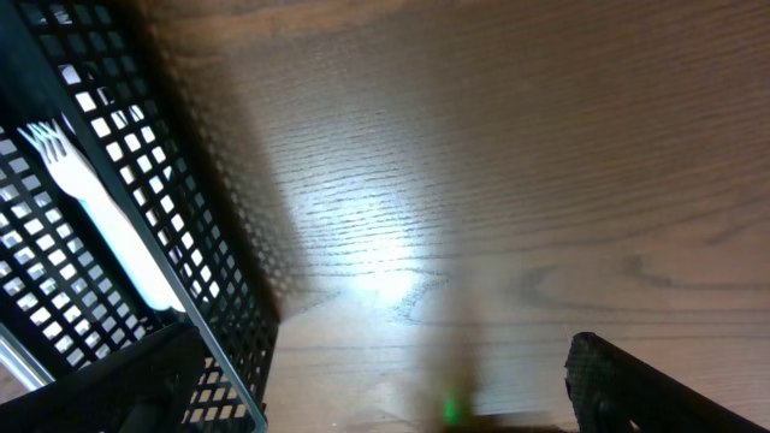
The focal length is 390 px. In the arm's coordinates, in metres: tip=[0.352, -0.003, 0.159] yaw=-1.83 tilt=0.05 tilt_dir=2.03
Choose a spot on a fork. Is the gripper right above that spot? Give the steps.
Fork: pixel (67, 166)
Going straight down, the gripper lands at: (392, 149)
Gap right in the picture ≈ -0.210 m
Gap up in the picture ≈ -0.010 m
Picture right, in the arm's axes = (cos(yaw), sin(yaw)) = (cos(-1.83), sin(-1.83)) = (-0.256, -0.967)
Picture up, in the arm's axes = (-sin(yaw), cos(yaw)) = (0.967, -0.256)
Move = gap right × picture right + gap up × picture up = -0.210 × (-0.256, -0.967) + (-0.010) × (0.967, -0.256) = (0.044, 0.206) m
Goal = tip + move = (0.352, -0.003) + (0.044, 0.206) = (0.396, 0.203) m
Distance to move = √(0.044² + 0.206²) = 0.211 m
Lined up (within 0.02 m)? 0.211 ≥ 0.02, so no
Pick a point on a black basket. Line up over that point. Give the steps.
Black basket: pixel (84, 71)
Going straight down, the gripper lands at: (392, 149)
Gap right in the picture ≈ -0.142 m
Gap up in the picture ≈ 0.053 m
Picture right, in the arm's axes = (cos(yaw), sin(yaw)) = (cos(-1.83), sin(-1.83)) = (-0.256, -0.967)
Picture up, in the arm's axes = (-sin(yaw), cos(yaw)) = (0.967, -0.256)
Move = gap right × picture right + gap up × picture up = -0.142 × (-0.256, -0.967) + 0.053 × (0.967, -0.256) = (0.088, 0.124) m
Goal = tip + move = (0.352, -0.003) + (0.088, 0.124) = (0.440, 0.121) m
Distance to move = √(0.088² + 0.124²) = 0.152 m
Lined up before moving (within 0.02 m)? 0.152 ≥ 0.02, so no
